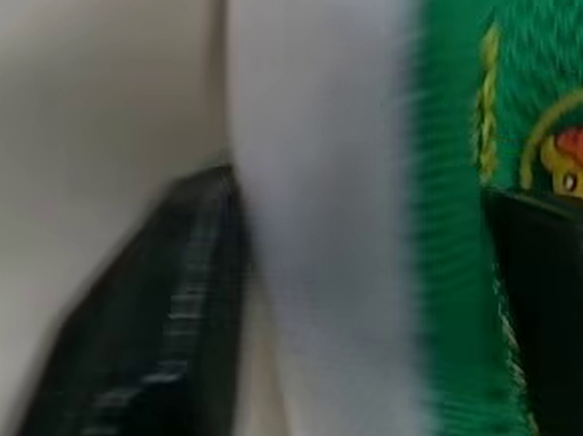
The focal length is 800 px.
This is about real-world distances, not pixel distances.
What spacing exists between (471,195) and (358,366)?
24 mm

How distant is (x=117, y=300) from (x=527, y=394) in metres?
0.047

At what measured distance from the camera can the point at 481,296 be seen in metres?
0.095

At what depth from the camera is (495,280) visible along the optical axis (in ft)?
0.316

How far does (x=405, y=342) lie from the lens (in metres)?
0.090

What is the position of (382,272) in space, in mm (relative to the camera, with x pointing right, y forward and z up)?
(10, 87, -6)

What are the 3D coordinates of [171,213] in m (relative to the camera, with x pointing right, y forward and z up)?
(-0.013, 0.085, 0.001)

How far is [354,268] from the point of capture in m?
0.087

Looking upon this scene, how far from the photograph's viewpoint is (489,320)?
95 mm

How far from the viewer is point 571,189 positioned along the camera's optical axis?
12.7cm

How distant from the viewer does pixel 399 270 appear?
0.287ft

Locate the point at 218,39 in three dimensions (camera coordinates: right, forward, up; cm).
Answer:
(-0.9, 9.5, 2.2)

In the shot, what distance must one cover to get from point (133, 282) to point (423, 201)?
0.033m

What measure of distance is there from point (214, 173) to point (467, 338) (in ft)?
0.115

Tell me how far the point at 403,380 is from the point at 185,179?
35 mm

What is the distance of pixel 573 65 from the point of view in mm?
119

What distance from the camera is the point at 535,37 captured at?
11.4 centimetres
